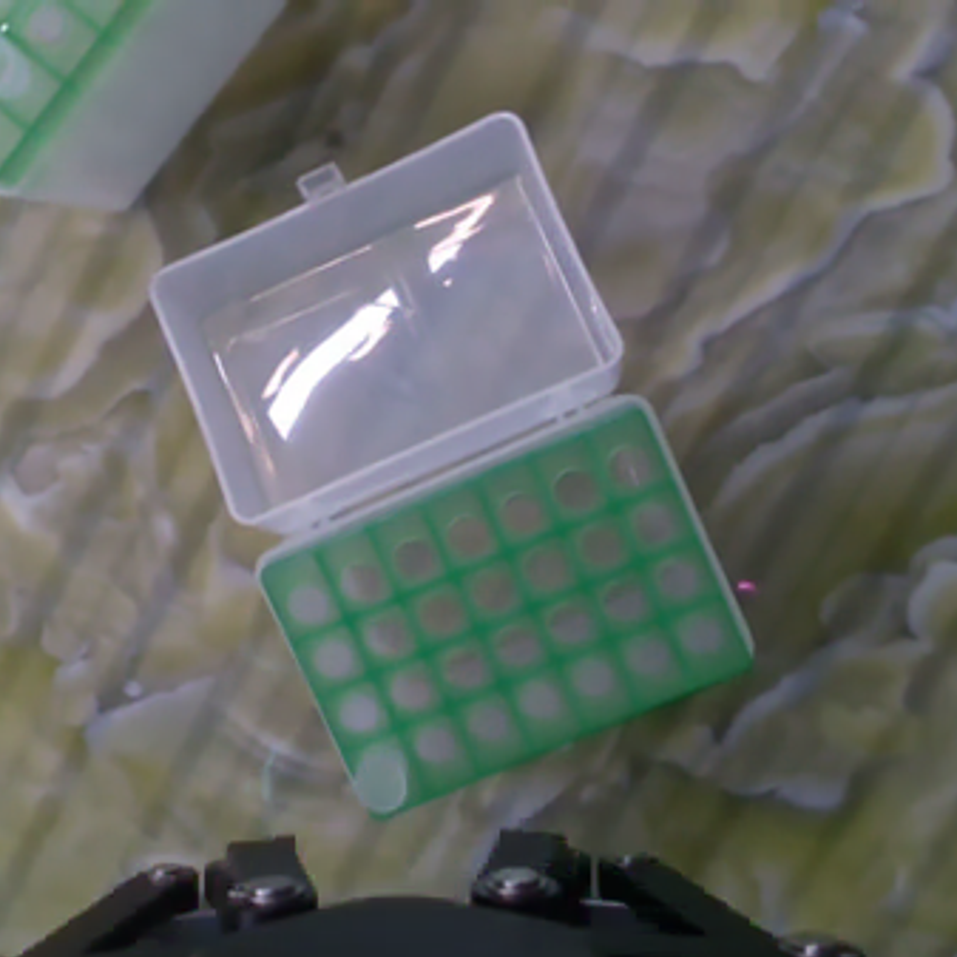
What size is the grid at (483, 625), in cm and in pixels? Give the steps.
Physical span: about 12.0 cm
Opposite edges: (317, 700), (696, 531)
Apparent span = sqrt((696 - 317)^2 + (700 - 531)^2) = 415 px
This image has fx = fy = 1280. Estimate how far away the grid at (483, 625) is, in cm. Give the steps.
Distance from the camera = focal length * physical span / apparent span = 1280 * 12.0 / 415 = 37.0 cm
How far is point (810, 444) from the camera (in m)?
0.49
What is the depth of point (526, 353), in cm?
48.9
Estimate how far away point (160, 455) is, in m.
0.50
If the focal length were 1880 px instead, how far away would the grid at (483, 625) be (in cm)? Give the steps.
Distance from the camera = focal length * physical span / apparent span = 1880 * 12.0 / 415 = 54.4 cm
